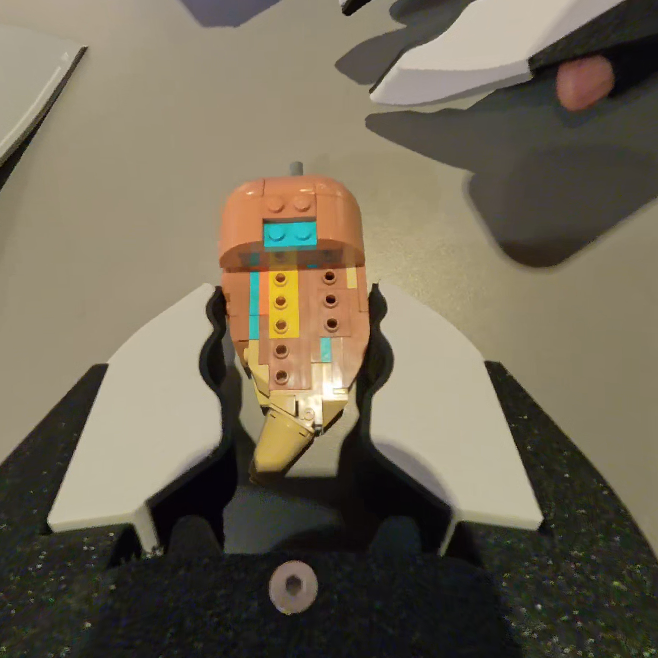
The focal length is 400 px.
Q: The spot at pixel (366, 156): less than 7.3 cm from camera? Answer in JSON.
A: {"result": false}
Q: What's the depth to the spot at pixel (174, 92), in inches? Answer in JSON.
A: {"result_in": 6.6}
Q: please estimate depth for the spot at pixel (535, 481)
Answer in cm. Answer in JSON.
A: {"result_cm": 7.0}
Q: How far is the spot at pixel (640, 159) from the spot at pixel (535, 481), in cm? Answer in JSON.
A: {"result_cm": 15.3}
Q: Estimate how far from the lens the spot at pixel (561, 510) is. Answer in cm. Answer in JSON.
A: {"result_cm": 6.6}
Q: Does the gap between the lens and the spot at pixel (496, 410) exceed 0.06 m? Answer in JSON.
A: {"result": true}
